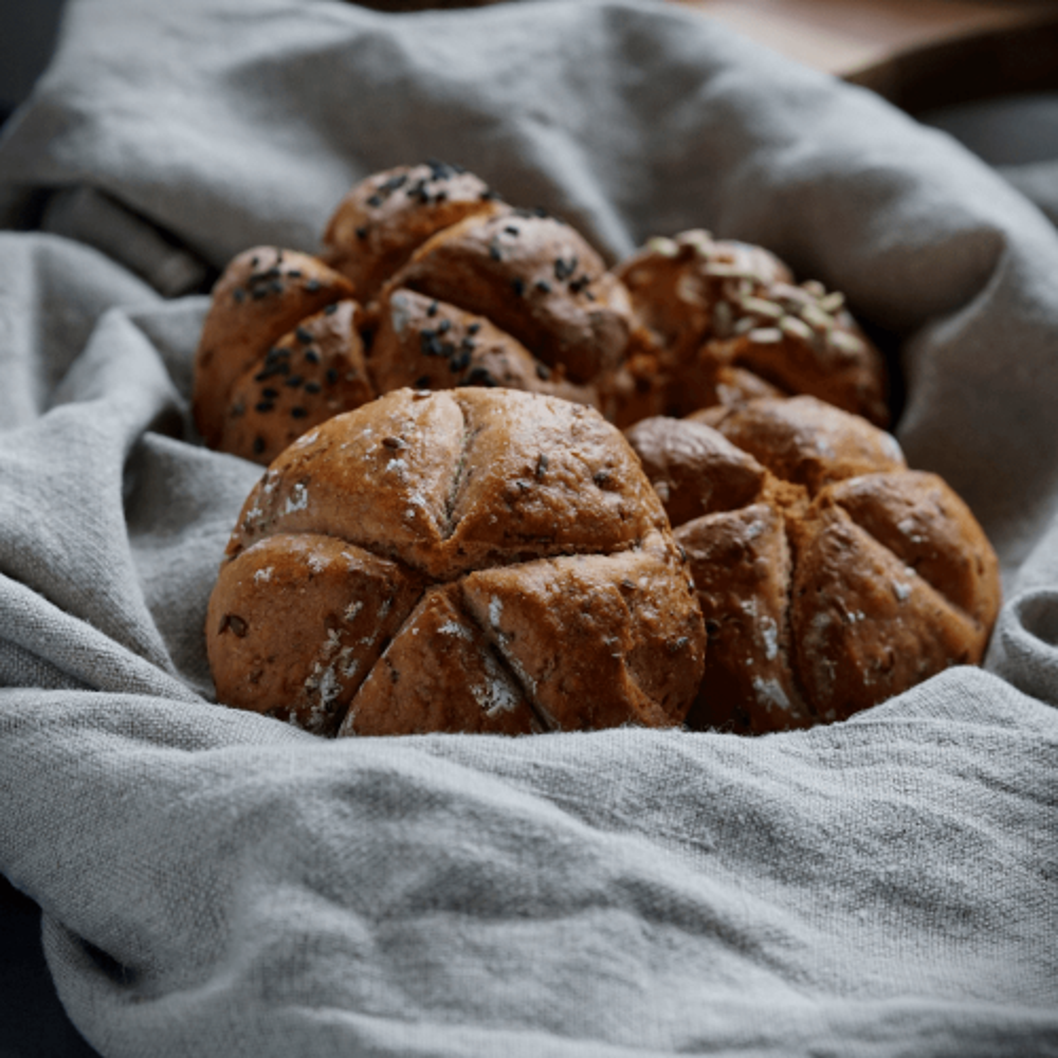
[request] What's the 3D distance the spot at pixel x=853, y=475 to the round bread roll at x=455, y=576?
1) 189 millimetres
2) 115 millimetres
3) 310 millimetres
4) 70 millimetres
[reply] 2) 115 millimetres
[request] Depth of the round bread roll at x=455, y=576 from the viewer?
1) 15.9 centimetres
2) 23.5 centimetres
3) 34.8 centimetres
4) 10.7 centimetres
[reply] 3) 34.8 centimetres
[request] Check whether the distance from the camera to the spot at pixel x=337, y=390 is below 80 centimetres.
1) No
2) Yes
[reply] 2) Yes
